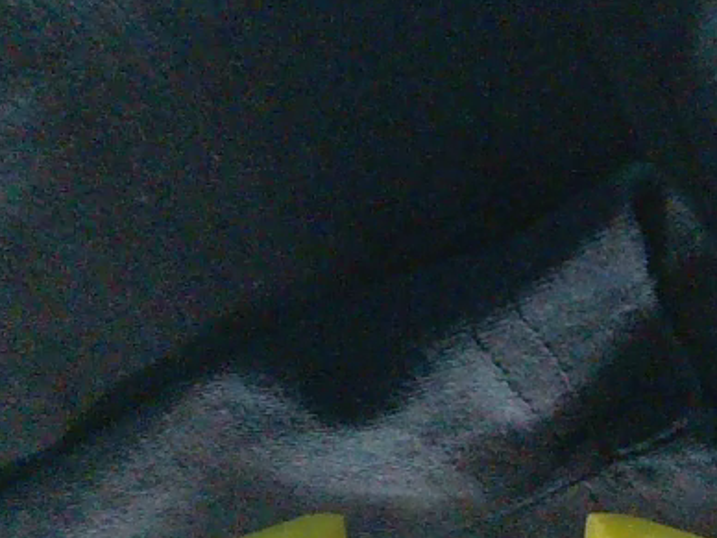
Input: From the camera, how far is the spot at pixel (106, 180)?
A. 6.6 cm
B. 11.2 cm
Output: B
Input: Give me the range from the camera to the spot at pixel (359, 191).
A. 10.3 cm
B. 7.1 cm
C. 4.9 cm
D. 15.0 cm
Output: A
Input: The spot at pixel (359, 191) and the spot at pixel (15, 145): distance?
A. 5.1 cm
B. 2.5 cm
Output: A
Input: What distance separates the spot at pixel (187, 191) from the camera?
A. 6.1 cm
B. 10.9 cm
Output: B
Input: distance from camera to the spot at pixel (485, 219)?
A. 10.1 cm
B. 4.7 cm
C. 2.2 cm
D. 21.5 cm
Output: A
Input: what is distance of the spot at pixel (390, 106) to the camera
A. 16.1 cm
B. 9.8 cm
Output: B
